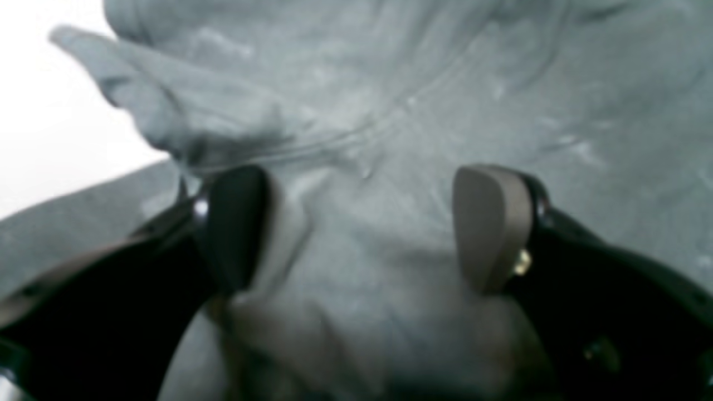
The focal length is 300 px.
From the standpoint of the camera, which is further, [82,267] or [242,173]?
[242,173]

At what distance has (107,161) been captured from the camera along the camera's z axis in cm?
13.0

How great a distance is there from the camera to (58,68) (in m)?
0.138

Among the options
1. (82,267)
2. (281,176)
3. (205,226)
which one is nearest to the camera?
(82,267)

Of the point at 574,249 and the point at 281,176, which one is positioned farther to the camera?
the point at 281,176

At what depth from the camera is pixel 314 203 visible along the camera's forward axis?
10.9 centimetres

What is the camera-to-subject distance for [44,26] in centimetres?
13.9

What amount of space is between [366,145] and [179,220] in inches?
2.58

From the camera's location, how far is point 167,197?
0.112 meters

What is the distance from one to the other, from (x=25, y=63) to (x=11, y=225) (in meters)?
0.083

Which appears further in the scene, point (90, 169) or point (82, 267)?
point (90, 169)

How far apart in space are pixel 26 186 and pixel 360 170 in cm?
16.7

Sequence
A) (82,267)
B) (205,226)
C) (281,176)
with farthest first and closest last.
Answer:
(281,176), (205,226), (82,267)

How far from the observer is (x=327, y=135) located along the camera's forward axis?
11.2 cm

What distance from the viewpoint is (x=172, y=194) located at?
11.2 cm

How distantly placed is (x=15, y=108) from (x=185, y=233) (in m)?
0.155

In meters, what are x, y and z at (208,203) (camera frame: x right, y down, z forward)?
(-0.038, 0.000, 0.075)

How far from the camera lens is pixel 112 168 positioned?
0.126m

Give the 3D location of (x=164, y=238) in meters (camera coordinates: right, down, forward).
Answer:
(-0.045, 0.008, 0.069)

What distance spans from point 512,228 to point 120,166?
14.8 centimetres

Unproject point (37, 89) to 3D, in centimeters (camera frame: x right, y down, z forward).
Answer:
(-15.5, -5.4, 14.1)

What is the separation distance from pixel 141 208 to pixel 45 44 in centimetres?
10.5

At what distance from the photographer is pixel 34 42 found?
0.141 m
